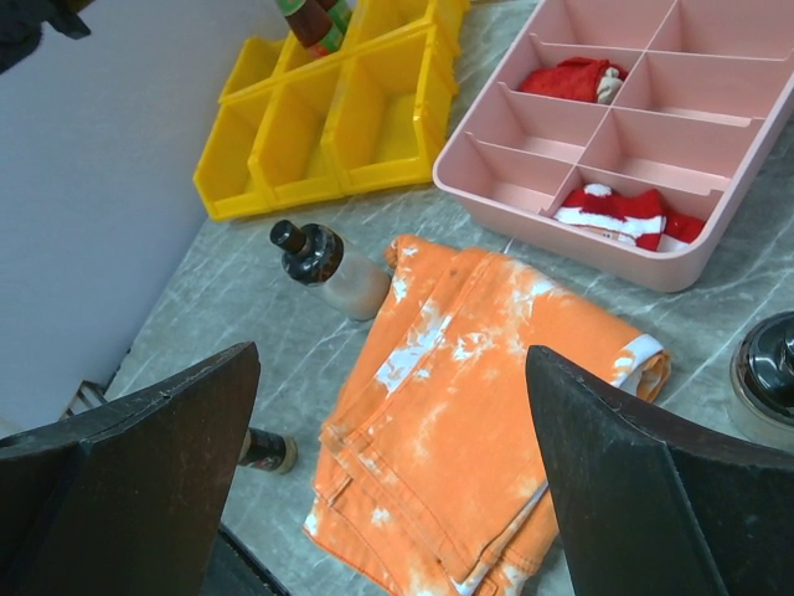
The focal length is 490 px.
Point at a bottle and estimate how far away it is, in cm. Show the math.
Location: (318, 260)
Opposite edges: (310, 290), (345, 241)
Span in pixels = √((345 - 310)² + (290 - 241)²) = 60 px
Actual span ≈ 5.6 cm
Distance from the camera = focal length × actual span / span in pixels = 490 × 5.6 / 60 = 45.7 cm
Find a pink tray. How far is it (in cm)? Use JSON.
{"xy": [674, 133], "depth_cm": 38.5}
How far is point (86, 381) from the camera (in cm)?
74.8
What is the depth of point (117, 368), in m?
0.773
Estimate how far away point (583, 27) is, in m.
0.497
